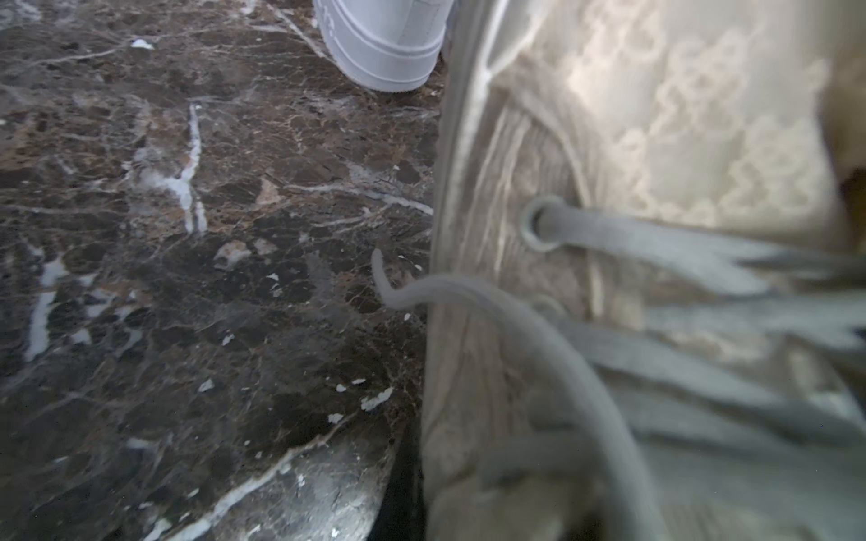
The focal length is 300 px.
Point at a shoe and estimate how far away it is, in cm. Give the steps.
Position in the image: (383, 36)
Opposite edges: (326, 46), (441, 46)
Apparent size = 441 - 326 = 115 px
True size: about 7.3 cm
Depth = focal length * true size / apparent size = 300 * 7.3 / 115 = 19.0 cm
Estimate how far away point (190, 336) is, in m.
0.14
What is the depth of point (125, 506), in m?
0.12
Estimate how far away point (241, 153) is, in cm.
16.7
